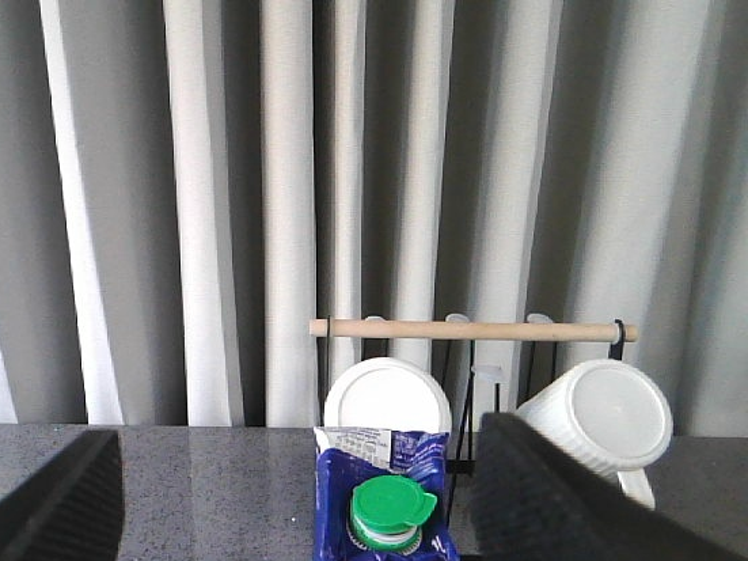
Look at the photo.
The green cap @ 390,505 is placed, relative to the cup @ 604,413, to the left in this shot.
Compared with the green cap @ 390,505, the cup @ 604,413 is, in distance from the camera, farther.
